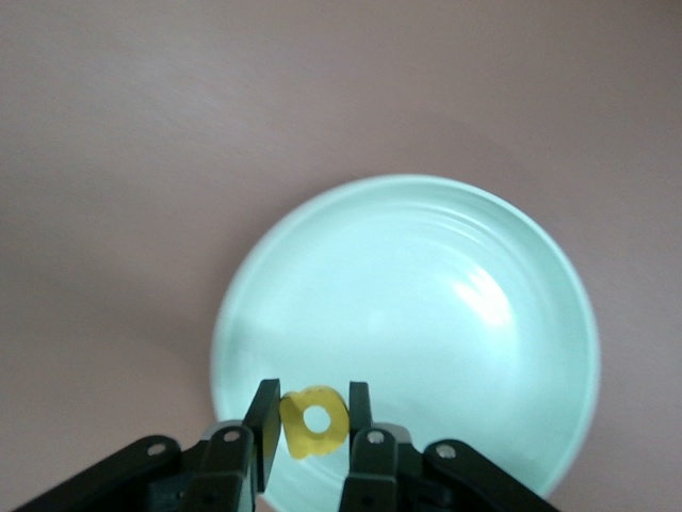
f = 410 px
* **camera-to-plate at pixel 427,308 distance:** 0.233 meters
